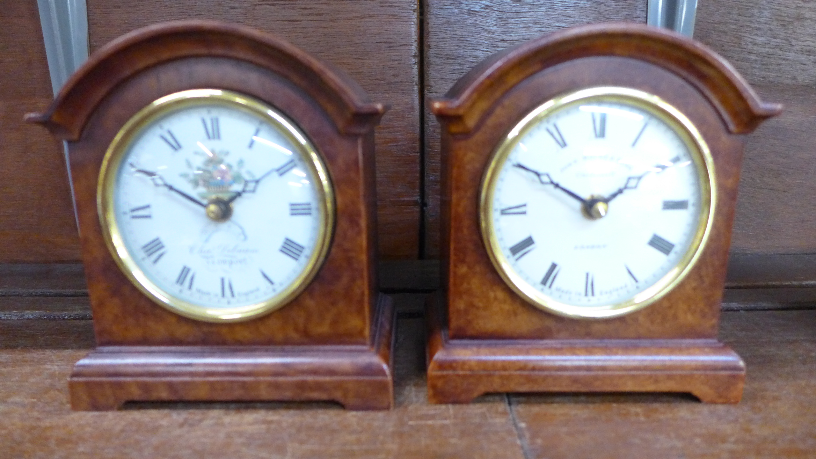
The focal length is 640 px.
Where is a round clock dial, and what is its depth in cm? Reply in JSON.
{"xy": [215, 206], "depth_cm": 25.8}
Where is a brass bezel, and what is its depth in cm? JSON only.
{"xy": [673, 273], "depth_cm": 26.9}
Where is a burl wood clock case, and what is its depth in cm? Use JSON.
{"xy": [224, 220], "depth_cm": 26.2}
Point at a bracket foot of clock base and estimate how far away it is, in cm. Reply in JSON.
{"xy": [242, 372], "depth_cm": 26.8}
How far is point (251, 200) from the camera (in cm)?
26.1
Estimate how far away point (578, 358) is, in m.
0.27
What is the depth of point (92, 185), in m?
0.26
